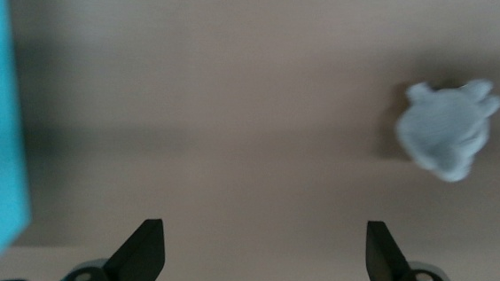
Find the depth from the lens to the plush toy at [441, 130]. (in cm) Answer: 36.0 cm, roughly.
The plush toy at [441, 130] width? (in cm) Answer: I'd estimate 8.6 cm.
